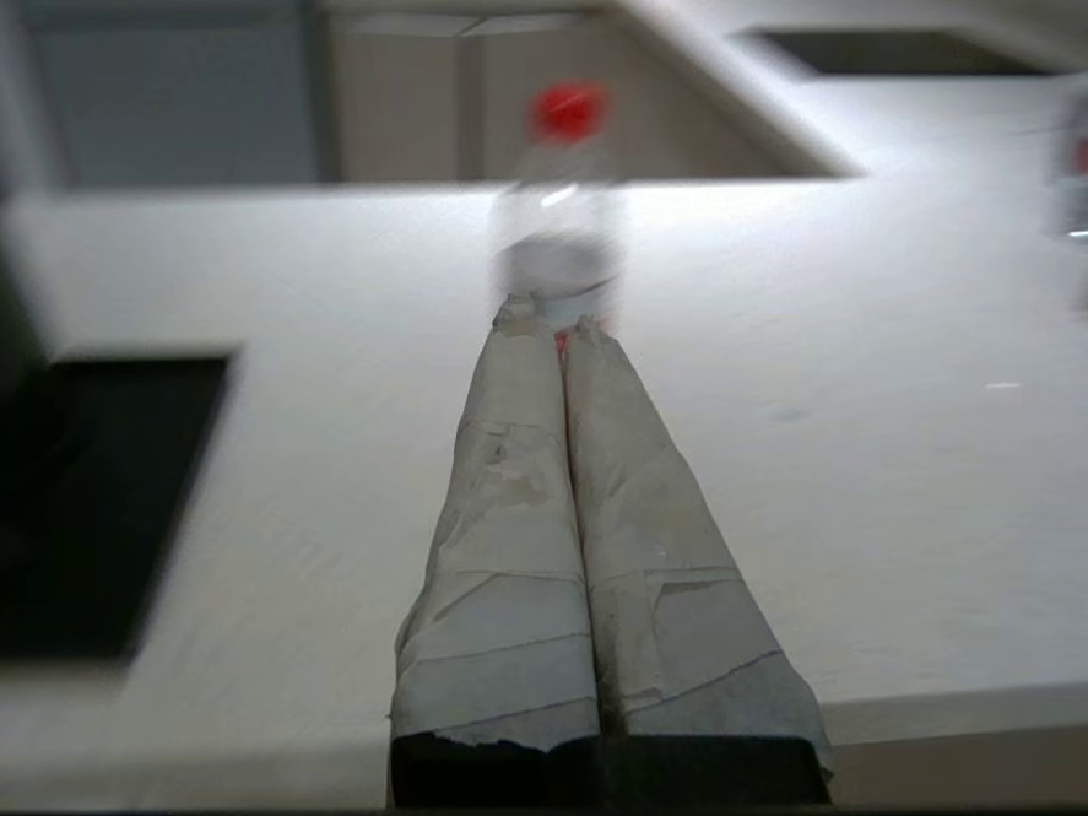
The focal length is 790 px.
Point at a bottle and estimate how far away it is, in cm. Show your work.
Position in the image: (555, 209)
Opposite edges: (499, 219), (612, 214)
Size in pixels = sqrt((612 - 499)^2 + (219 - 214)^2) = 113 px
Actual size: about 5.8 cm
Distance = focal length * actual size / size in pixels = 790 * 5.8 / 113 = 40.5 cm
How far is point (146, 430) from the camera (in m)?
0.481
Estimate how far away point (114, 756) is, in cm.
33.3
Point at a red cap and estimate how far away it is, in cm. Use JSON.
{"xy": [566, 108], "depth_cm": 37.6}
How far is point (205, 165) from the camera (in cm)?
170.3
